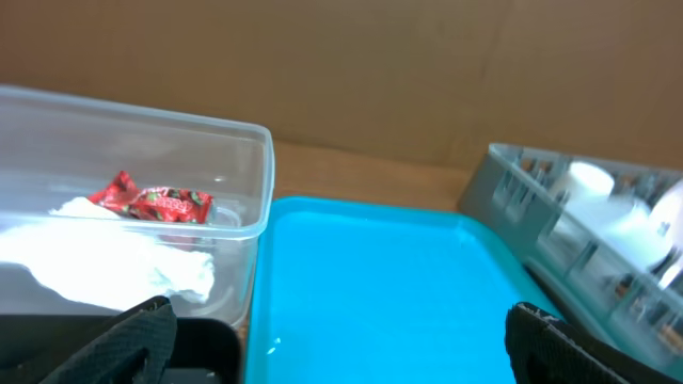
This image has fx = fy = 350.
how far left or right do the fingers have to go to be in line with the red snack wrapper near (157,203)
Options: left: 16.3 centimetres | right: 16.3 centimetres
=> left: 16.3 centimetres
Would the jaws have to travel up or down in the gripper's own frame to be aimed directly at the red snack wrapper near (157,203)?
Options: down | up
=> down
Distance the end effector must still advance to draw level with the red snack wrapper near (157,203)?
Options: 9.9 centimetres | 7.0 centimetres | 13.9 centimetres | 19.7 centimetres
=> 19.7 centimetres
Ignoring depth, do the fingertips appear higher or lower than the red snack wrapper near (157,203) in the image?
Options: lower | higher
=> lower
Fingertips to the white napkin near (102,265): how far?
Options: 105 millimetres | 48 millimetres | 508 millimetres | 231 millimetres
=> 231 millimetres
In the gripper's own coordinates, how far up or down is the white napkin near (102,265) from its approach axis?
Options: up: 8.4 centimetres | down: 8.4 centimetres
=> down: 8.4 centimetres
